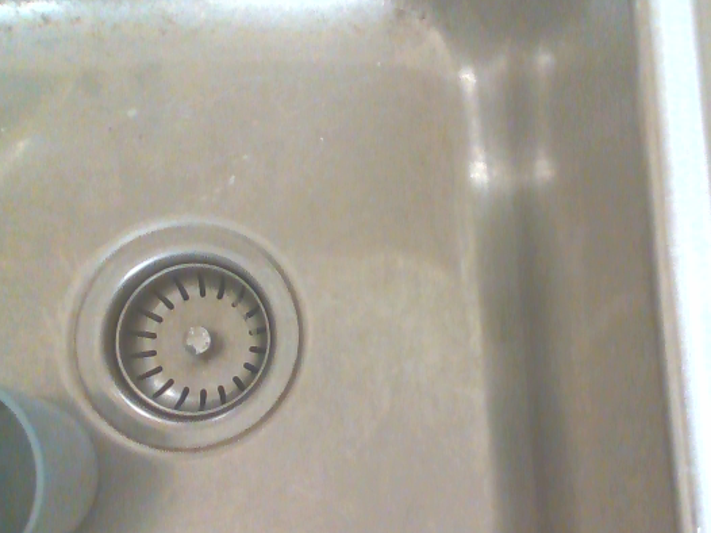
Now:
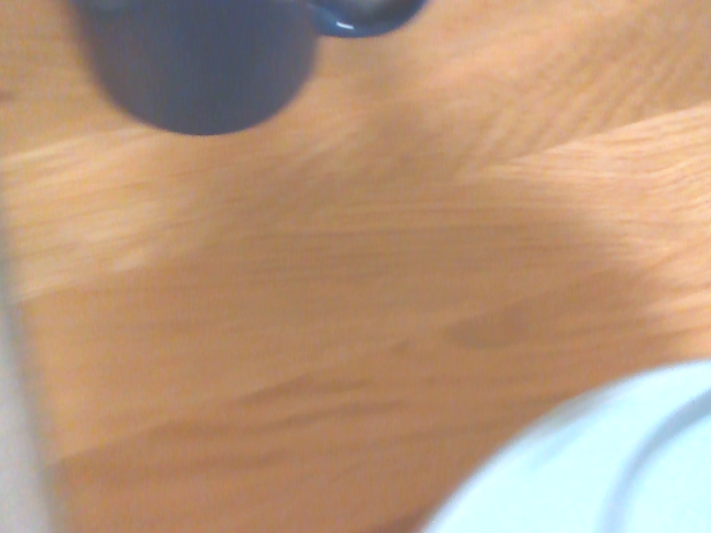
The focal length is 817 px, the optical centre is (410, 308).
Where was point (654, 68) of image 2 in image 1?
out of view
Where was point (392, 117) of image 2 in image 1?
out of view
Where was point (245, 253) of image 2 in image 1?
out of view
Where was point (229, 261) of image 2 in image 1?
out of view
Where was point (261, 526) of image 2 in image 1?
out of view
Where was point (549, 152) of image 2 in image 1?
out of view
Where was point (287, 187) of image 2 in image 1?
out of view
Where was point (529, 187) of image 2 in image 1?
out of view
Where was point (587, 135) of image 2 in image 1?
out of view
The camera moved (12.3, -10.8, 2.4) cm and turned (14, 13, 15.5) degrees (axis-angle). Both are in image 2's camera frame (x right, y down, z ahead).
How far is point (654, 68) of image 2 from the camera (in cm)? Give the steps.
Same point in image 1: out of view, so can't triangulate
Estimated depth ~ 31.9 cm
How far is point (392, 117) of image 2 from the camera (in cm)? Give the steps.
Same point in image 1: out of view, so can't triangulate
Estimated depth ~ 29.2 cm
